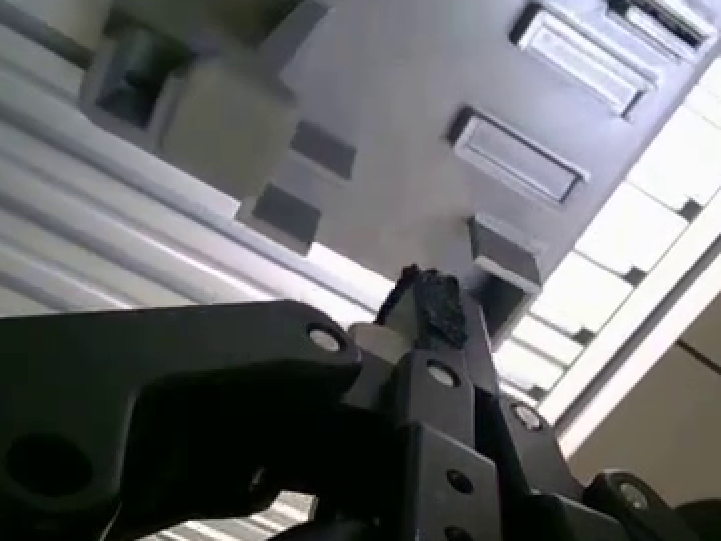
farther from lens, the surface at x=182, y=122 or the surface at x=66, y=322	The surface at x=182, y=122.
point-to-point distance the surface at x=66, y=322–the surface at x=168, y=222	0.29 metres.
lens-to-surface at x=294, y=220 distance	0.34 metres.
closest to lens, the surface at x=14, y=430 or the surface at x=168, y=222	The surface at x=14, y=430.
line length the surface at x=182, y=122 to the surface at x=426, y=364	0.11 metres.
